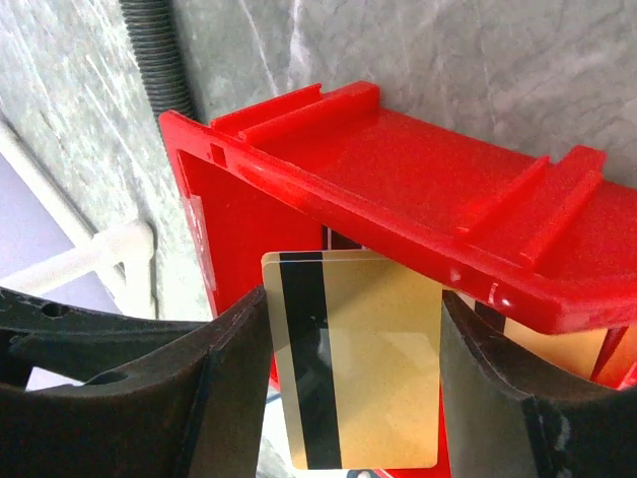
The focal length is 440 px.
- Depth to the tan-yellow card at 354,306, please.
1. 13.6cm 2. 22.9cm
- 1. 13.6cm
